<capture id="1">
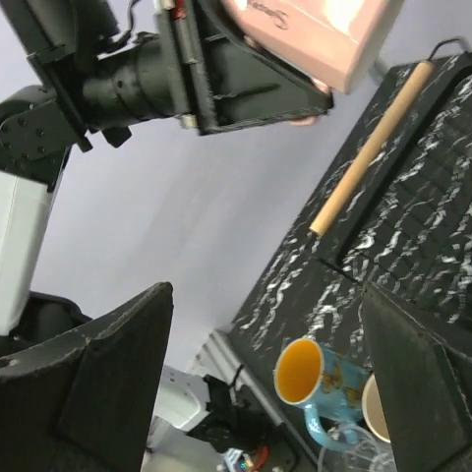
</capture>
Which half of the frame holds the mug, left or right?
right
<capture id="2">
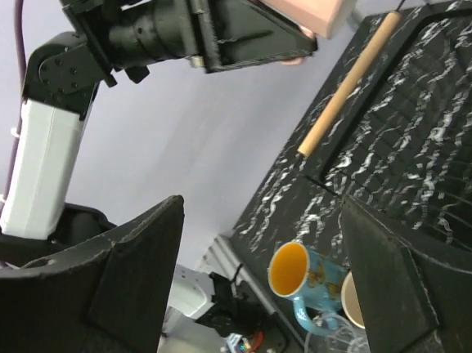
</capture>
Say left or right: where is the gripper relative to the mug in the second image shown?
left
